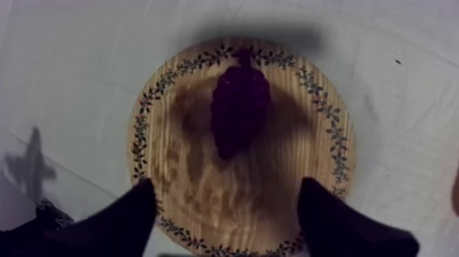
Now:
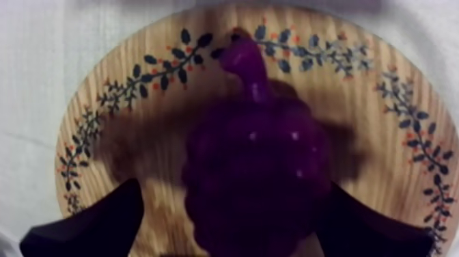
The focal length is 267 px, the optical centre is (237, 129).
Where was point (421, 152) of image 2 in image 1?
[321, 107]
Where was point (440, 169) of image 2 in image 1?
[334, 118]
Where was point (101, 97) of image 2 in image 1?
[179, 65]
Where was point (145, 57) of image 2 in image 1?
[204, 52]
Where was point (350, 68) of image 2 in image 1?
[284, 65]
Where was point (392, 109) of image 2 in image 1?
[303, 84]
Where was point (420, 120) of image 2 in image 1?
[318, 90]
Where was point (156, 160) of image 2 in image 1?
[197, 98]
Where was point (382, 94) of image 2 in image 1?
[299, 77]
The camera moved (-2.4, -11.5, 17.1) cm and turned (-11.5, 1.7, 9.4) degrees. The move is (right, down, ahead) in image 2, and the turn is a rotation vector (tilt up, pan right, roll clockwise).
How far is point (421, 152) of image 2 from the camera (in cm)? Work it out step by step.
Same point in image 1: (321, 107)
Lens distortion: too large to triangulate
Estimated depth ≈ 12.3 cm
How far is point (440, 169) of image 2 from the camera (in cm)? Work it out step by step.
Same point in image 1: (334, 118)
Lens distortion: too large to triangulate
Estimated depth ≈ 12.3 cm
